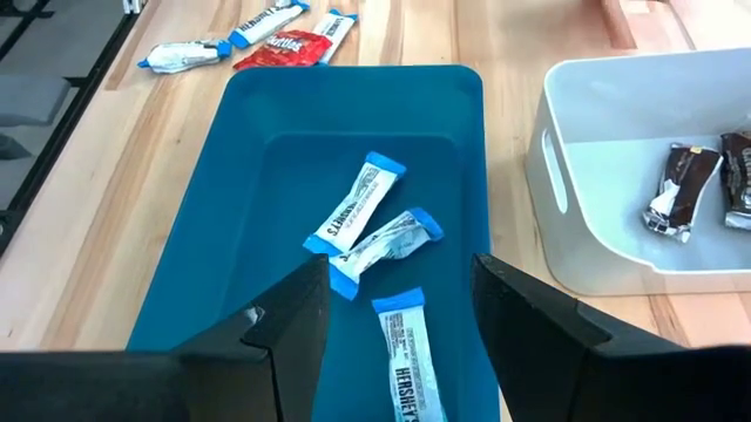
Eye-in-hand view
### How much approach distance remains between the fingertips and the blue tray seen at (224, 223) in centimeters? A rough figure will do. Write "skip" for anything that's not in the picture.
16

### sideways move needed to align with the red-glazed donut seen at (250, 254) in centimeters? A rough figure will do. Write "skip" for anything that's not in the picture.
skip

